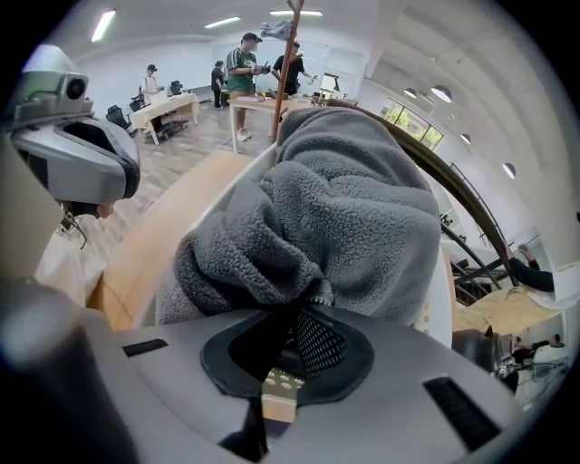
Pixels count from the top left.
Between pixel column 180, row 208 and pixel column 240, row 171, the object deeper in the scene is pixel column 240, row 171.
The range from the camera to pixel column 169, row 207 is 0.328 meters.
Measured from the camera, pixel column 200, row 208 is 0.344 meters away.
Between pixel column 167, row 255 and pixel column 193, row 209, the more distant from the lens is pixel column 193, row 209.
Going straight from pixel column 180, row 208 to pixel column 240, row 171 covers 0.234 meters.
As the crow flies, pixel column 200, row 208 to pixel column 169, row 207 is 0.110 meters.
